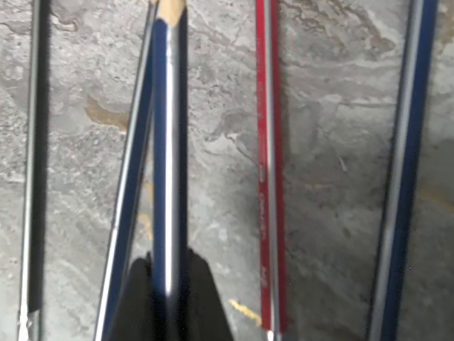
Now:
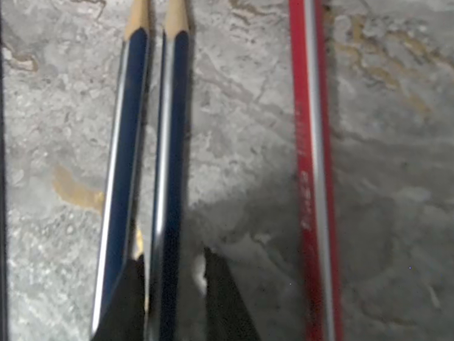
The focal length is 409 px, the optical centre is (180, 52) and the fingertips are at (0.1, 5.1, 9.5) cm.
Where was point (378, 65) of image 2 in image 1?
[312, 17]
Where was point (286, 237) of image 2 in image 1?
[249, 134]
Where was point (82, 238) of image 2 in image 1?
[105, 147]
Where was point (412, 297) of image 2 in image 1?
[329, 166]
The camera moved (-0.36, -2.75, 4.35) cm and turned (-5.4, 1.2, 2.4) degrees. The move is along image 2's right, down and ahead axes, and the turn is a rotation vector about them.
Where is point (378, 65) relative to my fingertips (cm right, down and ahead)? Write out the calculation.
Match in image 1: (312, 17)
Lens distortion: small
Without the rotation = (312, 17) rotated by (5.4, -1.2, -2.4) degrees = (302, -27)
Parallax in y = -27 - 65 = -92 px
Pixels from centre = -27 - 52 = -79 px
Depth = (focal length * move down - pixels from centre * move ahead) / parallax = (409 * (-2.75) - (-79) * 4.35) / (-92) = (-1124.75 - (-343.65)) / (-92) = -781.1 / (-92) = 8.5 cm
Right of the camera = (x - centre x) * depth / focal length = (378 - 180) * 8.5 / 409 = 4.1 cm
Down from the camera = (y - centre y) * depth / focal length = (65 - 52) * 8.5 / 409 = 0.3 cm
From the fingertips = (right, down, depth) - fingertips = (4.1, 0.3, 8.5) - (0.1, 5.1, 9.5) = (4.0, -4.8, -1.0) cm
Between the fingers? no
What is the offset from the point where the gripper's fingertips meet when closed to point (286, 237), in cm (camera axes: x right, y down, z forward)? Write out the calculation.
Match in image 1: (249, 134)
Lens distortion: small
Without the rotation = (249, 134) rotated by (5.4, -1.2, -2.4) degrees = (242, 92)
Parallax in y = 92 - 237 = -145 px
Pixels from centre = 92 - 52 = 40 px
Depth = (focal length * move down - pixels from centre * move ahead) / parallax = (409 * (-2.75) - 40 * 4.35) / (-145) = (-1124.75 - 174) / (-145) = -1298.75 / (-145) = 9.0 cm
Right of the camera ≈ 2.3 cm
Down from the camera ≈ 3.8 cm
From the fingertips = (right, down, depth) - fingertips = (2.3, 3.8, 9.0) - (0.1, 5.1, 9.5) = (2.2, -1.3, -0.5) cm
Between the fingers? maybe
